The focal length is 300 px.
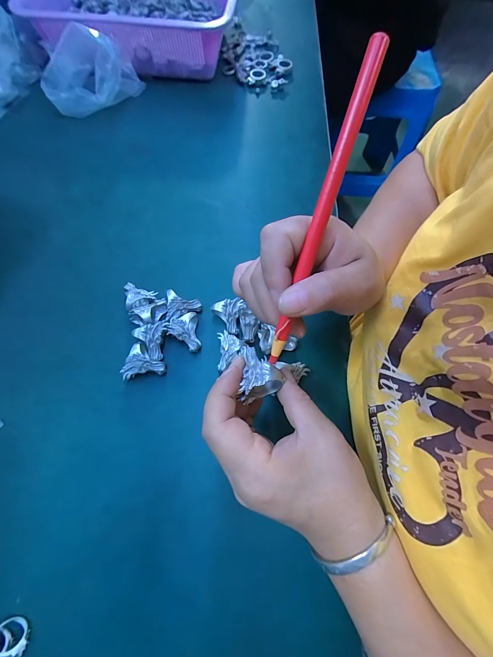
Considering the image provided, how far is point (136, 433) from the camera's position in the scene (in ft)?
0.896

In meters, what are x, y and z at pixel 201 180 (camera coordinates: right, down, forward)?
(-0.060, -0.197, 0.394)

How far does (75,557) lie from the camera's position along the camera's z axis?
23.3 centimetres

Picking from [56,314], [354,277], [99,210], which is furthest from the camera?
[99,210]

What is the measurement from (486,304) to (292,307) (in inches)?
3.95

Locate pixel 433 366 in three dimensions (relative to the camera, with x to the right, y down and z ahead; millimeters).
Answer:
(109, 22, 172)

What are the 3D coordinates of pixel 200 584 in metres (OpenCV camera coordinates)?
(-0.035, 0.198, 0.228)

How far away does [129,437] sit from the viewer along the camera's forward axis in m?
0.271

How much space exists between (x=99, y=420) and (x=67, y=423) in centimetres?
2.8

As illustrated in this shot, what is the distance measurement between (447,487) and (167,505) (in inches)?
8.19

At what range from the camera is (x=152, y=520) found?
24.3 cm

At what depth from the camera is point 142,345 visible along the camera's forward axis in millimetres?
284

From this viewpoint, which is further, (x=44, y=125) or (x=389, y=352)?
(x=44, y=125)

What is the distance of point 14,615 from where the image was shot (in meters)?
0.217

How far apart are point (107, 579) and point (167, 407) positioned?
5.24 inches

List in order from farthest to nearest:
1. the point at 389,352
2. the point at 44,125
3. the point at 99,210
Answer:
the point at 44,125 > the point at 99,210 > the point at 389,352

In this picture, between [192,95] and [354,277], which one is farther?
[192,95]

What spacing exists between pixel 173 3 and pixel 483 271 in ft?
2.042

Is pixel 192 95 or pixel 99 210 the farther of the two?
pixel 192 95

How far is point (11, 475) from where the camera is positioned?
25.3cm

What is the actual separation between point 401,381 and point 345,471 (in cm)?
7.1

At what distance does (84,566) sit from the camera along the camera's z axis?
23.0cm

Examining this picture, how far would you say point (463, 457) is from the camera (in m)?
0.148
